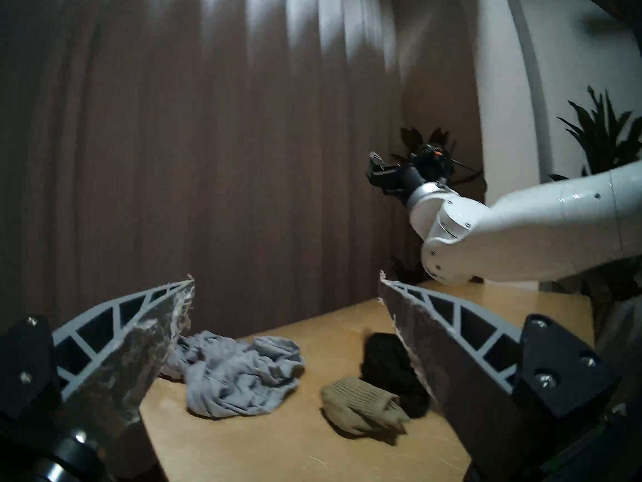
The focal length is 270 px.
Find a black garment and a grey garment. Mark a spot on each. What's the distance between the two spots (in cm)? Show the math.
Black garment: at (387, 369), depth ≈ 35.7 cm
Grey garment: at (232, 378), depth ≈ 35.1 cm
Gap in the image plane ≈ 21.7 cm
Depth gap = 35.7 − 35.1 = 0.6 cm
Distance = √(gap in the image plane² + depth gap²) = √(21.7² + 0.6²) = 21.7 cm
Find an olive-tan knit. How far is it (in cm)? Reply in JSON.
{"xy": [357, 407], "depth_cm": 29.6}
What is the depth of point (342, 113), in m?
1.483
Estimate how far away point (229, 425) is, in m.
0.304
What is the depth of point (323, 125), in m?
1.447
